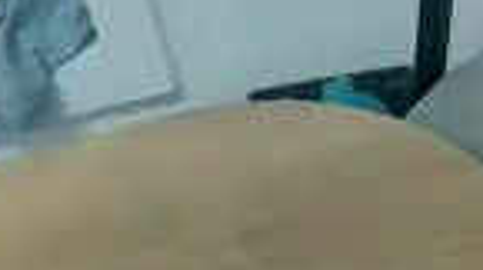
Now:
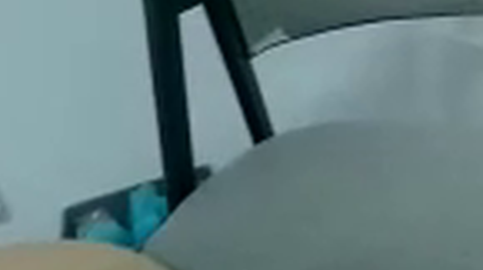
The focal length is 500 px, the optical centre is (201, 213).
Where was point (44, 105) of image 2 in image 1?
out of view
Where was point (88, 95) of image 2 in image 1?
out of view
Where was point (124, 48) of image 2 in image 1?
out of view
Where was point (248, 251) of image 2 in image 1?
out of view
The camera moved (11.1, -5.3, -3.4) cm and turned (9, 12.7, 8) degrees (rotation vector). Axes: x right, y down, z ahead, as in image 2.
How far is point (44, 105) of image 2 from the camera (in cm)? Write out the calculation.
In image 1: out of view, so can't triangulate
Estimated depth ≈ 80.5 cm
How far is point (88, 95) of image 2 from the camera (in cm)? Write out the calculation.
In image 1: out of view, so can't triangulate
Estimated depth ≈ 81.7 cm
